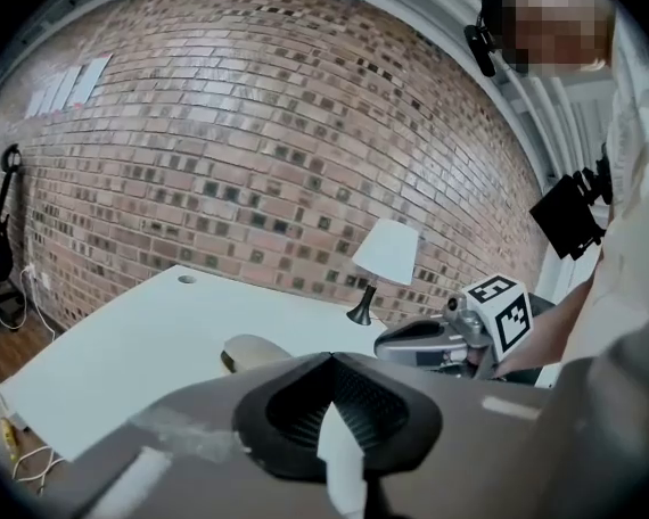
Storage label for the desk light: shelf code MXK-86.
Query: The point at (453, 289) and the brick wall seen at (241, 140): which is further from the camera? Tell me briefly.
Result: Farther: the point at (453, 289)
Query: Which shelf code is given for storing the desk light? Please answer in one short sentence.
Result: The shelf code for the desk light is MXK-86.
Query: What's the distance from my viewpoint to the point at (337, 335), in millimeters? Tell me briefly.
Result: Maybe 466 millimetres.
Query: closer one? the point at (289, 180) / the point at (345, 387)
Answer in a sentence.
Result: That's the point at (345, 387).
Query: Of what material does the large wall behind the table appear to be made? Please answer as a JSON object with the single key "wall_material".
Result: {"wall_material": "brick"}
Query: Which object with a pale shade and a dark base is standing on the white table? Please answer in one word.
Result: Lamp
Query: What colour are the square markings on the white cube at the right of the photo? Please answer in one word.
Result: Black
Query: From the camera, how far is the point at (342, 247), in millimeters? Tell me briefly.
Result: About 624 millimetres from the camera.
